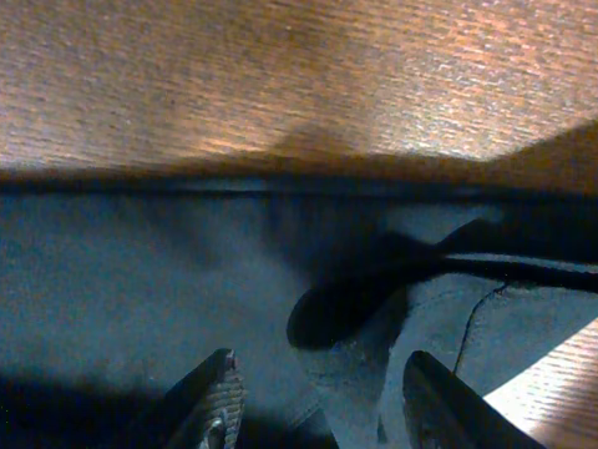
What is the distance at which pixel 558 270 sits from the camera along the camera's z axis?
103mm

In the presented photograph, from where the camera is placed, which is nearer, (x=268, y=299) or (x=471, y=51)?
(x=471, y=51)

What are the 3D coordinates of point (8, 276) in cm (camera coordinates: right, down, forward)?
(-8.1, 1.4, 11.7)

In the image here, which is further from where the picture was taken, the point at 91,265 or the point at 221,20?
the point at 91,265

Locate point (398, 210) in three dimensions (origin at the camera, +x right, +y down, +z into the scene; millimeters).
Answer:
(26, -4, 105)

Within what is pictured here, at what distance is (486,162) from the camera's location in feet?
0.334

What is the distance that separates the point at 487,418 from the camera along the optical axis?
0.197 feet

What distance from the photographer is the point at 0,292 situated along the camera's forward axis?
4.68 inches

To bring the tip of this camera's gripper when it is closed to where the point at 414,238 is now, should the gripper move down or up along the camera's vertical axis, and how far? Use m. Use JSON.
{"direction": "up", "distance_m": 0.031}

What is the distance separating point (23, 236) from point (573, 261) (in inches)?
5.80

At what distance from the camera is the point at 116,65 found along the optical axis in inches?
3.72

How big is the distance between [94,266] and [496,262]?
110mm

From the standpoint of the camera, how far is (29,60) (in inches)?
3.72

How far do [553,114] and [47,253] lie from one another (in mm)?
137

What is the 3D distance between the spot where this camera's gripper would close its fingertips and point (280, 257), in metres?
0.032

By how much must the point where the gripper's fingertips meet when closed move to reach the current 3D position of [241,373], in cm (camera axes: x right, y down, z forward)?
(-2.4, 1.3, 3.5)

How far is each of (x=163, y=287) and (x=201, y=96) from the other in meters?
0.055

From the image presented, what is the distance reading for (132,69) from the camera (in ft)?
0.310

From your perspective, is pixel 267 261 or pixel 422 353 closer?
pixel 422 353

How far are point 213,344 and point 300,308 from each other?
3.1 centimetres

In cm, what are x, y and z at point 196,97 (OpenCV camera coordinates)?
(-2.4, -3.0, 9.7)

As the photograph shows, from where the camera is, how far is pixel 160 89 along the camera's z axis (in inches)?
3.80

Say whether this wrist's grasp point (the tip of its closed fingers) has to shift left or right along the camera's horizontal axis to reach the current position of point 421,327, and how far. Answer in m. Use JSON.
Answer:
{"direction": "right", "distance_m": 0.030}

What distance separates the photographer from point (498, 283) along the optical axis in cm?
10.6

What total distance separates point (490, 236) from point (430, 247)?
0.053 feet
